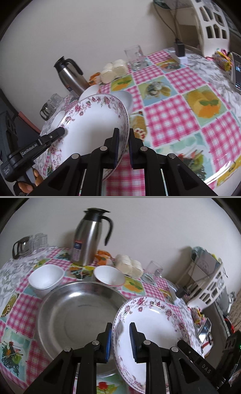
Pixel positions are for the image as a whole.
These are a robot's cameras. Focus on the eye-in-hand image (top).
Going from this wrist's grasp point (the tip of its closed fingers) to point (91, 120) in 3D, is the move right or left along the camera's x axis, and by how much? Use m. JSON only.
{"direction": "left", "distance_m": 0.064}

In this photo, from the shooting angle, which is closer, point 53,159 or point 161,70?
point 53,159

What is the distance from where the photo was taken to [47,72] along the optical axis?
557mm

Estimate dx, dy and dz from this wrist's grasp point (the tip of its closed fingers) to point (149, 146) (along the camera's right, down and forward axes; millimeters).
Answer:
(61, 53, 61)

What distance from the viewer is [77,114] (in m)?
0.200

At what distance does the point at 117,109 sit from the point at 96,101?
0.183 ft

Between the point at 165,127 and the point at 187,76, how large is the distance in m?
0.212

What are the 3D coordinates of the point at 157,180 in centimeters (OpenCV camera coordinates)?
(2.2, 4.6, 4.1)

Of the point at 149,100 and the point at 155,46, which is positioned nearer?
the point at 149,100

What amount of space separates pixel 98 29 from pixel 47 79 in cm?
59.9

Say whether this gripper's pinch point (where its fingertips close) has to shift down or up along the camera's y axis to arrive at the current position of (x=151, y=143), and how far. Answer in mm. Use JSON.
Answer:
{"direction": "down", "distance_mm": 48}

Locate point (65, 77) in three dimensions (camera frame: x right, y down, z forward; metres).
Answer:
(-0.309, -0.157, 0.423)

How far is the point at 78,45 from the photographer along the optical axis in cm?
47.2

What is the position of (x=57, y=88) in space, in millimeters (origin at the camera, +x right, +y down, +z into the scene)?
(-584, -162, 673)

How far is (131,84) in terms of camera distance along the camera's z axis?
14.66 inches

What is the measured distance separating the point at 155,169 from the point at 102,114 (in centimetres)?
14.3

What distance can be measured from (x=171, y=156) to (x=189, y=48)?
2.108 ft

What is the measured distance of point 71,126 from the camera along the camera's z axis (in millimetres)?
190

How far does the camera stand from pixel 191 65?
0.287 meters

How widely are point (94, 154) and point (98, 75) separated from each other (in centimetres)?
54.7

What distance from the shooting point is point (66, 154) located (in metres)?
0.149

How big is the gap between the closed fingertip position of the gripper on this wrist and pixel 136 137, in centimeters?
10.6

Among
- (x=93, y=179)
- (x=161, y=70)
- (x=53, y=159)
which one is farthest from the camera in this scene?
(x=161, y=70)

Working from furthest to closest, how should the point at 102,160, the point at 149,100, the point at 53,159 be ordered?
the point at 149,100 > the point at 53,159 > the point at 102,160

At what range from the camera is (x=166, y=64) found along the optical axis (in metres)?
0.361

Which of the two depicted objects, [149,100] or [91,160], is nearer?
[91,160]

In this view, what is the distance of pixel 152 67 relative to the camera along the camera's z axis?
397 mm
